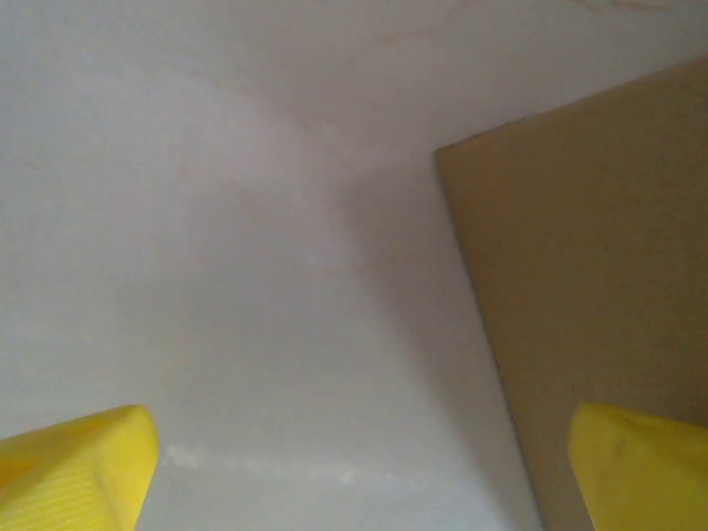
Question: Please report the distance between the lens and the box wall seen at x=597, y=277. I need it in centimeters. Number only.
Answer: 10.1

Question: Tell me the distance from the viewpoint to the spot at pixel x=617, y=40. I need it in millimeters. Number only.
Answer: 160

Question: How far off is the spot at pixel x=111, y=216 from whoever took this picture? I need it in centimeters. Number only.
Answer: 12.5

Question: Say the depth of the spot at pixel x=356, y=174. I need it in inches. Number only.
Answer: 5.5

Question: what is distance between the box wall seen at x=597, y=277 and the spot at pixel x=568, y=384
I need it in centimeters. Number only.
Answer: 4.0

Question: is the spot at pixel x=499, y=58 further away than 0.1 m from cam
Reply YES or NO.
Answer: YES

